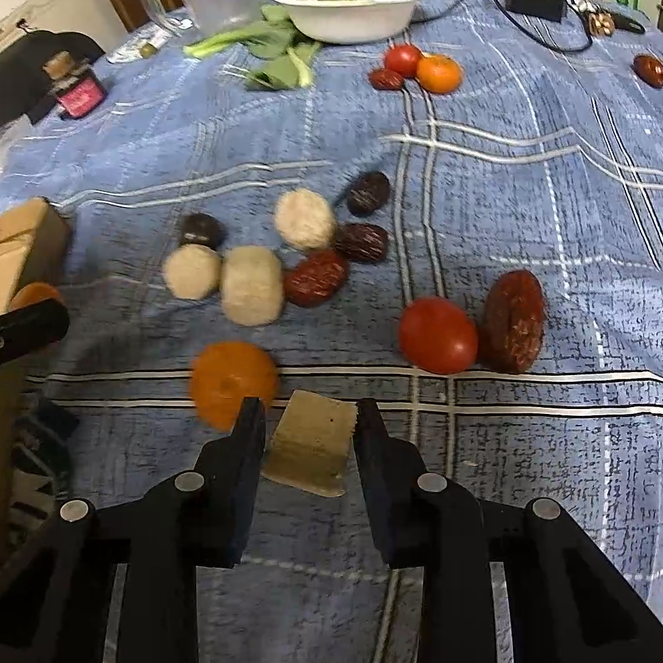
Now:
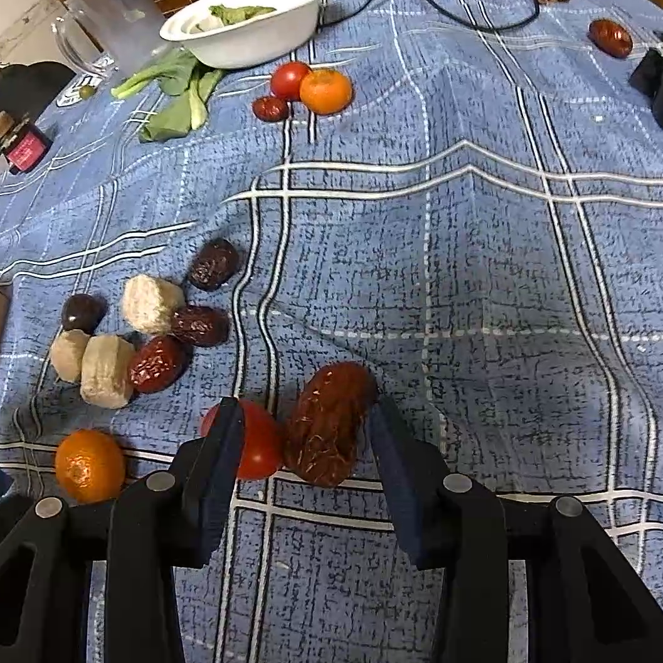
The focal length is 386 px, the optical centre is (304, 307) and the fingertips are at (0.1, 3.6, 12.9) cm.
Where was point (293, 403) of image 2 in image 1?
[468, 309]
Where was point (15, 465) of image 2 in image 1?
[91, 403]
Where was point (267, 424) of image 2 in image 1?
[468, 316]
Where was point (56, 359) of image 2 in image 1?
[174, 273]
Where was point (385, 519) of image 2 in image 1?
[555, 405]
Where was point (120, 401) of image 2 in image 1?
[270, 314]
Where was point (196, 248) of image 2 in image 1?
[349, 177]
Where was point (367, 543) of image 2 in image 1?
[546, 427]
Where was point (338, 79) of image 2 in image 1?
[454, 66]
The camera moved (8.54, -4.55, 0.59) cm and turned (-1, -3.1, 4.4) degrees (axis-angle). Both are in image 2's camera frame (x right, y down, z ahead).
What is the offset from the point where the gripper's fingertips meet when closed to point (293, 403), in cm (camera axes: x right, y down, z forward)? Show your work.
Match in image 1: (468, 309)
Lens distortion: small
With the camera's turn undone = (468, 309) rotated by (1, 3.1, -4.4) degrees = (493, 289)
Disparity in x = 493 − 293 = 200 px
Pixels from centre = 493 − 304 = 189 px
Depth = (focal length × move right − pixels from centre × move ahead) ÷ disparity = (386 × 8.54 − 189 × 0.59) ÷ 200 = (3296.44 − 111.51) ÷ 200 = 3184.93 ÷ 200 = 15.9 cm
Right of the camera = (x − centre x) × depth ÷ focal length = (293 − 304) × 15.9 ÷ 386 = -0.5 cm
Down from the camera = (y − centre y) × depth ÷ focal length = (403 − 307) × 15.9 ÷ 386 = 4.0 cm
From the fingertips = (right, down, depth) − fingertips = (-0.5, 4.0, 15.9) − (0.1, 3.6, 12.9) = (-0.6, 0.4, 3.0) cm
Between the fingers? no
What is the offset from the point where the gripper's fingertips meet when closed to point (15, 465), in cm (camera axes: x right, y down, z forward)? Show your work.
Match in image 1: (91, 403)
Lens distortion: too large to triangulate
Estimated depth ≈ 18.7 cm
Right of the camera ≈ -19.2 cm
Down from the camera ≈ 10.5 cm
From the fingertips = (right, down, depth) − fingertips = (-19.2, 10.5, 18.7) − (0.1, 3.6, 12.9) = (-19.3, 6.9, 5.8) cm
Between the fingers? no
